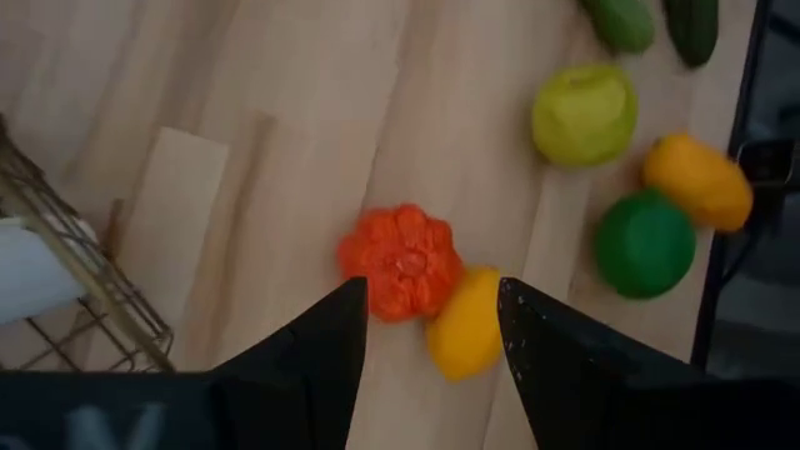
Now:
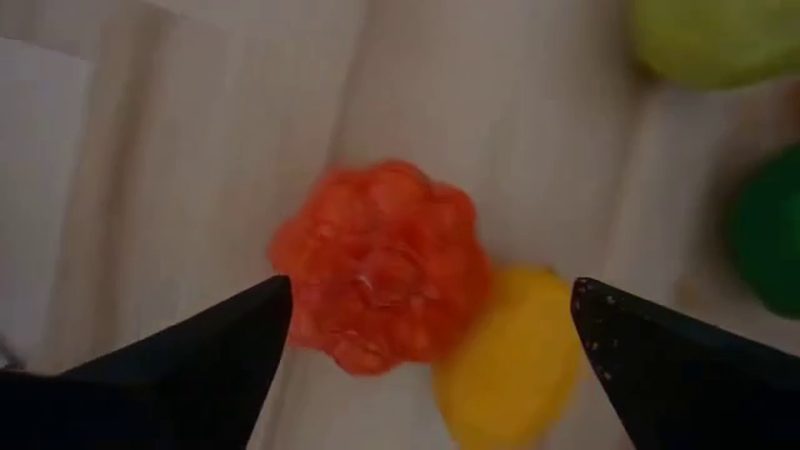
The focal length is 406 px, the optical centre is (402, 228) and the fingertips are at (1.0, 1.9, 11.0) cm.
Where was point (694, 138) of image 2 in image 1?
[573, 193]
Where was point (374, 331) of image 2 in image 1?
[403, 292]
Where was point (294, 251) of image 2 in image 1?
[359, 251]
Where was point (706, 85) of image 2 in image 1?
[575, 164]
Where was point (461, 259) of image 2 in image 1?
[445, 257]
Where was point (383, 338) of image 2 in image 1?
[407, 296]
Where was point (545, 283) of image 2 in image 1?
[490, 274]
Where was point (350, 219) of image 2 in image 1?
[388, 234]
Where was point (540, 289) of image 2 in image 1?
[488, 276]
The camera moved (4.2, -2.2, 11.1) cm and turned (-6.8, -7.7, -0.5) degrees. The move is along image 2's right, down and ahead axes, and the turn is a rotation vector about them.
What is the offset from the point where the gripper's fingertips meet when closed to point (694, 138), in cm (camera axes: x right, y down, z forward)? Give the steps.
Same point in image 1: (573, 193)
Lens distortion: small
With the camera's turn undone = (573, 193) rotated by (6.8, 7.7, 0.5) degrees = (646, 141)
Shift in x = 646 - 694 = -48 px
Pixels from centre = 646 - 402 = 244 px
Depth = (focal length * move right - pixels from centre * move ahead) / shift = (406 * 4.2 - 244 * 11.1) / (-48) = (1705.2 - 2708.4) / (-48) = -1003.2 / (-48) = 20.9 cm
Right of the camera ~ 15.3 cm
Down from the camera ~ -4.7 cm
Offset = (right, down, depth) - fingertips = (15.3, -4.7, 20.9) - (1.0, 1.9, 11.0) = (14.3, -6.6, 9.9) cm
If I closed now, would that point be between the fingertips? no
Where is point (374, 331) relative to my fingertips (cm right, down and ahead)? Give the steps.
Same point in image 1: (403, 292)
Lens distortion: small
With the camera's turn undone = (403, 292) rotated by (6.8, 7.7, 0.5) degrees = (457, 244)
Shift in y = 244 - 331 = -87 px
Pixels from centre = 244 - 228 = 16 px
Depth = (focal length * move down - pixels from centre * move ahead) / shift = (406 * (-2.2) - 16 * 11.1) / (-87) = (-893.2 - 177.6) / (-87) = -1070.8 / (-87) = 12.3 cm
Right of the camera = (x - centre x) * depth / focal length = (374 - 402) * 12.3 / 406 = -0.8 cm
Down from the camera = (y - centre y) * depth / focal length = (331 - 228) * 12.3 / 406 = 3.1 cm
Offset = (right, down, depth) - fingertips = (-0.8, 3.1, 12.3) - (1.0, 1.9, 11.0) = (-1.8, 1.2, 1.3) cm
If I closed now, would that point be between the fingertips? maybe
